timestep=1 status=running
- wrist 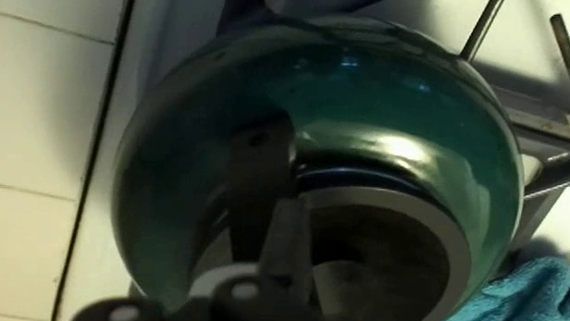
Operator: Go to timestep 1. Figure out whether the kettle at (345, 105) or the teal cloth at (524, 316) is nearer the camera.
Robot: I'd say the kettle.
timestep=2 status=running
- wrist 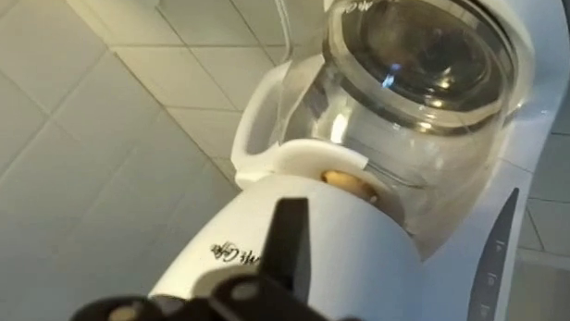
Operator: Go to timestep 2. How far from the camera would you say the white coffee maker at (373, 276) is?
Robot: The camera is 0.353m from the white coffee maker at (373, 276).
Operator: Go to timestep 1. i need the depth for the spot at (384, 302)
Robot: That's 0.320m.
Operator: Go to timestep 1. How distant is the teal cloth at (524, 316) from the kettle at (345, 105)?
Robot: The distance is about 0.265m.
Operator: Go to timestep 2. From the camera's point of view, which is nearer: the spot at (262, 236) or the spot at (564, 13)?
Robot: I'd say the spot at (262, 236).
